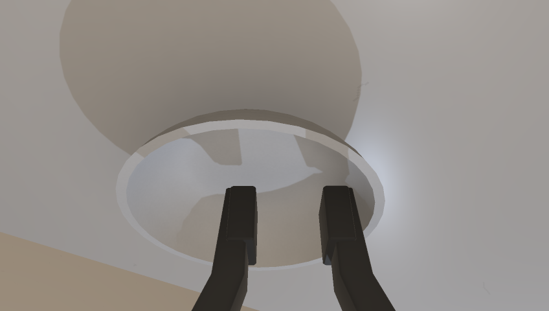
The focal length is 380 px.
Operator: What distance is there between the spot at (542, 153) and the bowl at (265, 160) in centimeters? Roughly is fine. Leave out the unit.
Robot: 10
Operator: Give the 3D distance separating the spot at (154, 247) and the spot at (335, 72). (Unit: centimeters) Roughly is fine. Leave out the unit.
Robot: 13
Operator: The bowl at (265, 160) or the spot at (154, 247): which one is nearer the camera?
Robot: bowl at (265, 160)
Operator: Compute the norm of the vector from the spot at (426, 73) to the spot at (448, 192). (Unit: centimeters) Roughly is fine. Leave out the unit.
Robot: 6
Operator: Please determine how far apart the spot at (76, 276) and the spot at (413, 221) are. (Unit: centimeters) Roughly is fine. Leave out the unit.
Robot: 38
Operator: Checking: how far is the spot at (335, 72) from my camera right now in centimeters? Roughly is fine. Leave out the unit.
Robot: 11
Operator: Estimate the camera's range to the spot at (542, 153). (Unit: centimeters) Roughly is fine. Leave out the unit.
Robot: 13
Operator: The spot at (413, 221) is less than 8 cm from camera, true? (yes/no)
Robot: No
